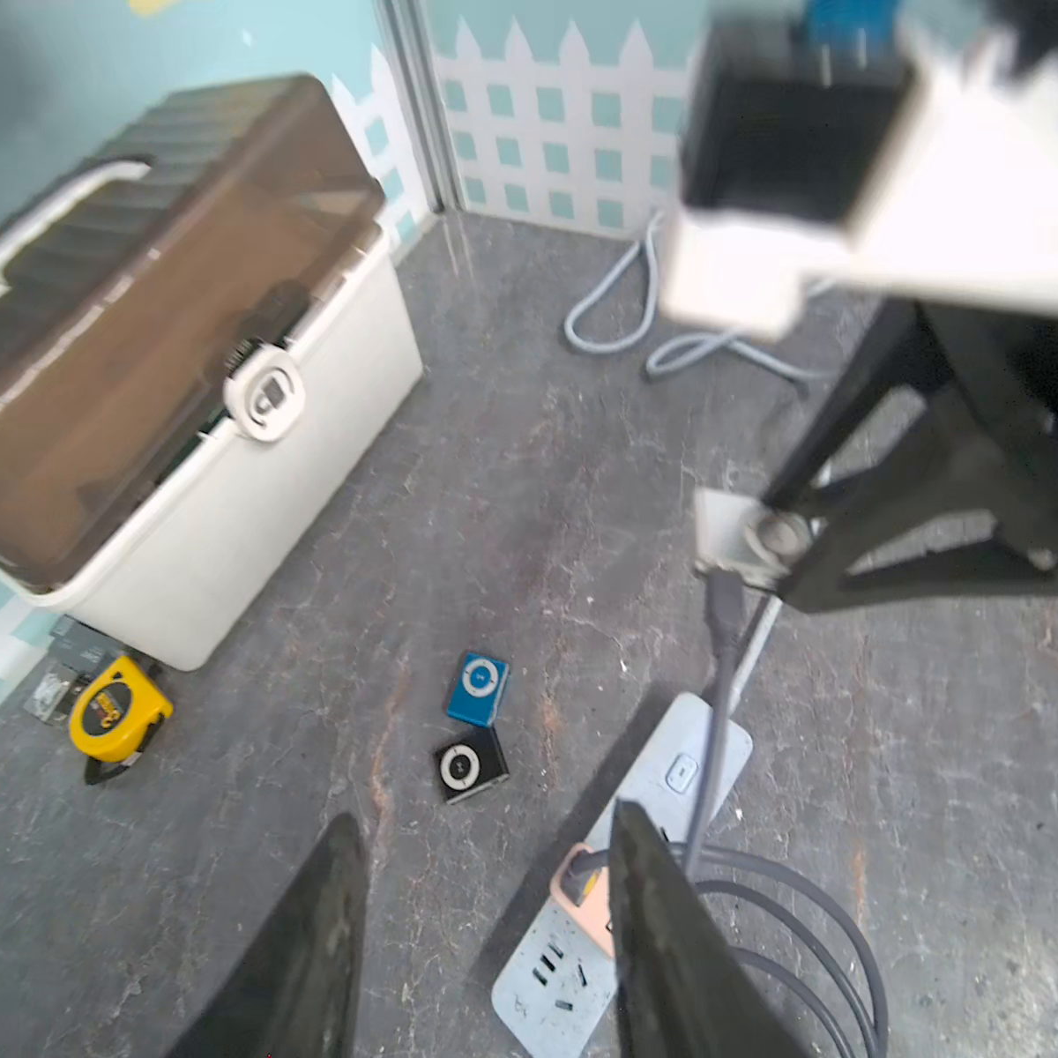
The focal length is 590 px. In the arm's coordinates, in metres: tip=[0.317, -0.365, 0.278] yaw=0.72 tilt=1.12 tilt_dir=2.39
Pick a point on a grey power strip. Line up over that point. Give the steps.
Grey power strip: at (554, 986)
Going straight down, the gripper lands at: (576, 936)
Error right in the image ≈ -0.012 m
Error up in the image ≈ -0.018 m
Image right, in the arm's axes = (cos(yaw), sin(yaw)) = (cos(0.72), sin(0.72)) = (0.752, 0.659)
Image up, in the arm's axes = (-sin(yaw), cos(yaw)) = (-0.659, 0.752)
Move = error right × image right + error up × image up = -0.012 × (0.752, 0.659) + (-0.018) × (-0.659, 0.752) = (0.003, -0.021) m
Target = tip + move = (0.317, -0.365) + (0.003, -0.021) = (0.320, -0.386) m
Distance to move = √(0.003² + (-0.021)²) = 0.021 m
Lined up to begin with (within 0.02 m)? 0.021 ≥ 0.02, so no
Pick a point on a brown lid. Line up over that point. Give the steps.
Brown lid: at (31, 383)
Going straight down, the gripper lands at: (576, 936)
Error right in the image ≈ -0.226 m
Error up in the image ≈ 0.198 m
Image right, in the arm's axes = (cos(yaw), sin(yaw)) = (cos(0.72), sin(0.72)) = (0.752, 0.659)
Image up, in the arm's axes = (-sin(yaw), cos(yaw)) = (-0.659, 0.752)
Move = error right × image right + error up × image up = -0.226 × (0.752, 0.659) + 0.198 × (-0.659, 0.752) = (-0.300, 0.000) m
Target = tip + move = (0.317, -0.365) + (-0.300, 0.000) = (0.017, -0.365) m
Distance to move = √((-0.300)² + 0.000²) = 0.300 m
Lined up to begin with (within 0.02 m)? 0.300 ≥ 0.02, so no
